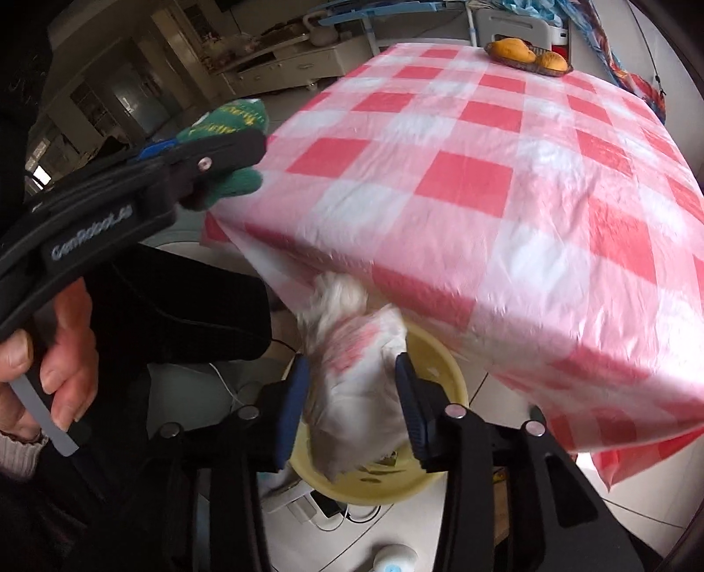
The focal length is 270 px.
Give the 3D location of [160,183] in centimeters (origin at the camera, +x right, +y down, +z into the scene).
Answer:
(-6.2, -3.6, 6.6)

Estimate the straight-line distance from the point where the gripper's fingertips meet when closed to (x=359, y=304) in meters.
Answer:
0.033

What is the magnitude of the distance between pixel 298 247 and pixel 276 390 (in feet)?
0.319

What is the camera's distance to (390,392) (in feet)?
0.362

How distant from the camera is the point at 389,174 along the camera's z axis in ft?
0.544

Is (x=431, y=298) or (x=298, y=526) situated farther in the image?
(x=298, y=526)

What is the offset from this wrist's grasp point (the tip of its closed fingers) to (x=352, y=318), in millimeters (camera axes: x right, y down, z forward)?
(-1, -26, 0)

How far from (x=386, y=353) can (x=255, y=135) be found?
114mm

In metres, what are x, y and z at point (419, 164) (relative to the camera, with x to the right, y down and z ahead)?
(0.045, -0.088, 0.164)

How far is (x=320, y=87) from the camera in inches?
53.16

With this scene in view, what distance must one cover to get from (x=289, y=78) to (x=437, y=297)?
196.9 centimetres

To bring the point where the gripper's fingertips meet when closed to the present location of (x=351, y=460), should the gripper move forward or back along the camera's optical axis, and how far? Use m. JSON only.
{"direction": "back", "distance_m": 0.026}

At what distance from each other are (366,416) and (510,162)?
0.178 metres

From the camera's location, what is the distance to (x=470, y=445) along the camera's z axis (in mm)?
60

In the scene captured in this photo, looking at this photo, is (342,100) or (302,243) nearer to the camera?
(302,243)

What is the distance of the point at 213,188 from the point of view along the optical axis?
10.2 centimetres

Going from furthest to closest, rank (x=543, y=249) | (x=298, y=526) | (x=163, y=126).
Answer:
1. (x=163, y=126)
2. (x=298, y=526)
3. (x=543, y=249)

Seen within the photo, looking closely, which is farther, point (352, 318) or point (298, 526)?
point (298, 526)

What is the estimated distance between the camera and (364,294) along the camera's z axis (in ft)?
0.470

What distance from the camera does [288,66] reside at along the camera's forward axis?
48.98 inches

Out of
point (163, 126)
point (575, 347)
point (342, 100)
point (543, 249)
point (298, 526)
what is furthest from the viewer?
point (163, 126)

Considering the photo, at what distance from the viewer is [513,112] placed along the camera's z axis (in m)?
0.172

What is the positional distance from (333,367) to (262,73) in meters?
2.199

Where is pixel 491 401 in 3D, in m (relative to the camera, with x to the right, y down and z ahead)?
(0.262, 0.200, 0.435)

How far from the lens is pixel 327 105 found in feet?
0.816

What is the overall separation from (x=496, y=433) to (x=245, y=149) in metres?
0.144

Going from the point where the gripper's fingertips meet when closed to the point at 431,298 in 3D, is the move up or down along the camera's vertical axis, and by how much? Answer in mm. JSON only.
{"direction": "up", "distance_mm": 35}
